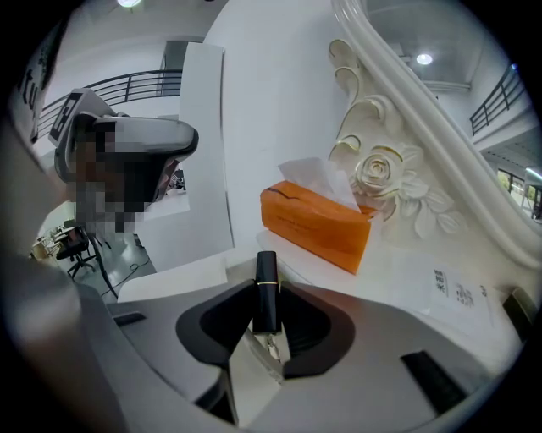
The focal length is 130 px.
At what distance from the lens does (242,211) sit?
66.4 centimetres

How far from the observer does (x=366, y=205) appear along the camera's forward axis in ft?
0.517

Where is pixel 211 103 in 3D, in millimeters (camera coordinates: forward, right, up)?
(562, -348, 650)

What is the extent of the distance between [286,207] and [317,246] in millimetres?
59

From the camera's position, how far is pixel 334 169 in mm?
139

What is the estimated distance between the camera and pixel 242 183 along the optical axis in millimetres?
574

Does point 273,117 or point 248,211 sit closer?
point 273,117

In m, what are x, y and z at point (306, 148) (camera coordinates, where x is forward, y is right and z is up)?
(0.245, 0.073, 0.140)

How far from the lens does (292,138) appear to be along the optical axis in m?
0.267

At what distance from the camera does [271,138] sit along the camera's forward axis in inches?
12.91

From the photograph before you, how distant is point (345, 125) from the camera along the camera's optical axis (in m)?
0.153

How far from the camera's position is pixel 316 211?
0.130m

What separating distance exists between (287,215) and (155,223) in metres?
0.882

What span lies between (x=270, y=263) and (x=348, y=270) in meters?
0.079

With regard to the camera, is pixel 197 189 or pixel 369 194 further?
pixel 197 189

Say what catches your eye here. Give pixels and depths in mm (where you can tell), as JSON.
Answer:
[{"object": "orange tissue box", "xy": [315, 226], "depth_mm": 131}, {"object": "gold band", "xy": [267, 282]}]

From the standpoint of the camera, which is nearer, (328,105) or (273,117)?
(328,105)

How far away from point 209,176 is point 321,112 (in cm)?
71.1
